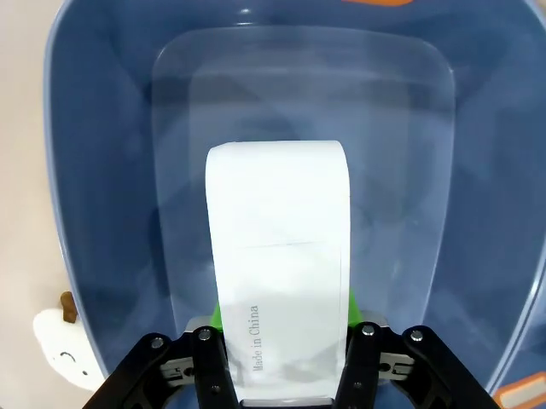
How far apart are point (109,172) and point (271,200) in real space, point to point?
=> 8.4 cm
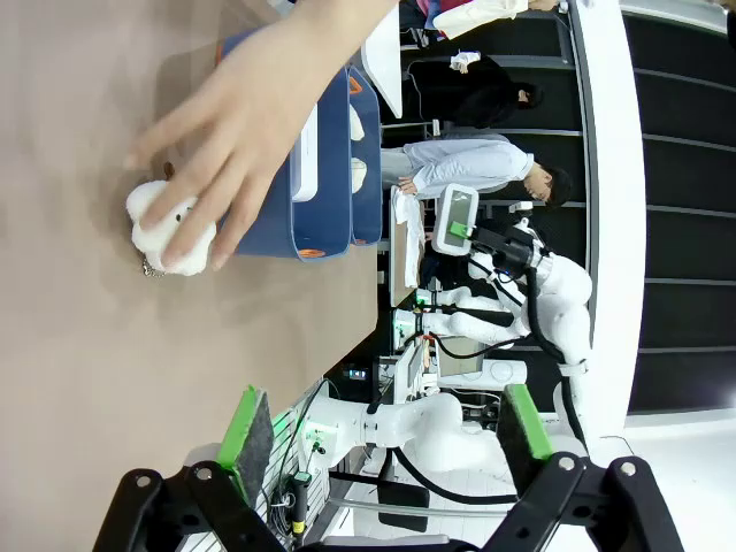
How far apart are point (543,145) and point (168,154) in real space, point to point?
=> 504.2 cm
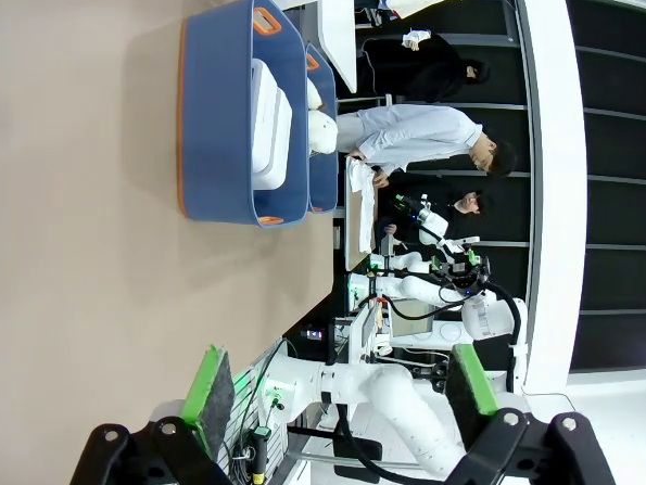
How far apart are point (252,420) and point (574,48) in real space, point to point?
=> 517.1 cm
